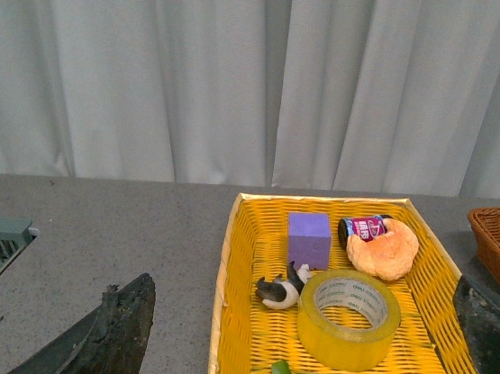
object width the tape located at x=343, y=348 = 0.102 m
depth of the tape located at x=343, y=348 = 0.360 m
